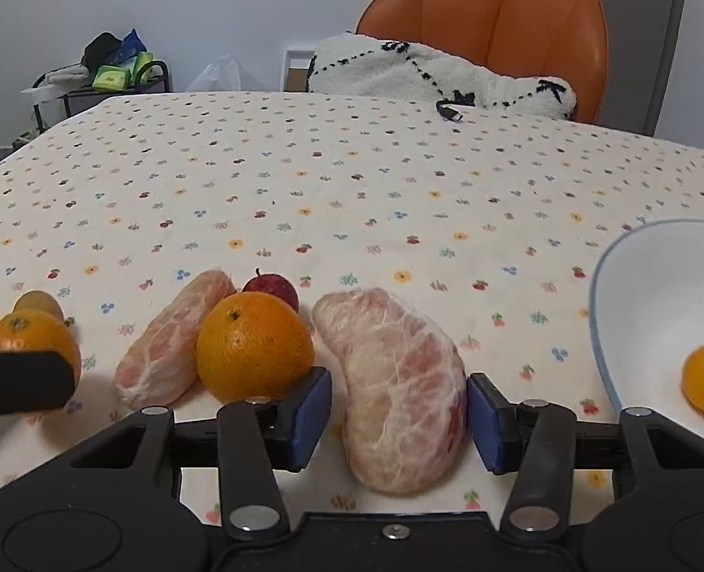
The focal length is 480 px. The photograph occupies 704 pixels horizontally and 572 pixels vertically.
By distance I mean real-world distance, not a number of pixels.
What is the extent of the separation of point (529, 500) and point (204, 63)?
6.219ft

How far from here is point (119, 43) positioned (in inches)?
59.84

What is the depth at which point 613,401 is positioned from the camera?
113mm

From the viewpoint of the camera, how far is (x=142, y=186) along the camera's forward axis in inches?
11.72

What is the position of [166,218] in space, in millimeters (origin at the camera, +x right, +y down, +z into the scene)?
(-110, -38, 264)

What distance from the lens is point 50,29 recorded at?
1600 millimetres

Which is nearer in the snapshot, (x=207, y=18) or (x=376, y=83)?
(x=376, y=83)

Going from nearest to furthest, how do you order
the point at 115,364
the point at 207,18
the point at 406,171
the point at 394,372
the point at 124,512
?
the point at 124,512
the point at 394,372
the point at 115,364
the point at 406,171
the point at 207,18

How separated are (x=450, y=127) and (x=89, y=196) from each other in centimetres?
28.8

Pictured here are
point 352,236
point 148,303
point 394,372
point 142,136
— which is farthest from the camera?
point 142,136

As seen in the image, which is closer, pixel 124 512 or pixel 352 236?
pixel 124 512

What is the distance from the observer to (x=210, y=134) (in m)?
0.36

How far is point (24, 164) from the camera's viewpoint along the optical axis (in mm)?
340

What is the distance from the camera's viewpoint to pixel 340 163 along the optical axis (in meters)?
0.32

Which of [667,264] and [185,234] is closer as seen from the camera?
[667,264]

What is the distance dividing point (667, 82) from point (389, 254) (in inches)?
65.48

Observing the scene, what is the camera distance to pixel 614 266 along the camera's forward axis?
0.17 metres

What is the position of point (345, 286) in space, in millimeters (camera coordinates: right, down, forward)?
(-3, 0, 217)

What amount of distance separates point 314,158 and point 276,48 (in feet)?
4.82

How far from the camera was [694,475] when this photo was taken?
56mm

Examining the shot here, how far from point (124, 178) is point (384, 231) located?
0.19 m

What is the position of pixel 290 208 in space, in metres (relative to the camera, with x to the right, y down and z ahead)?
(-0.036, -0.045, 0.272)

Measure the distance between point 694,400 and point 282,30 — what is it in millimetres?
1706
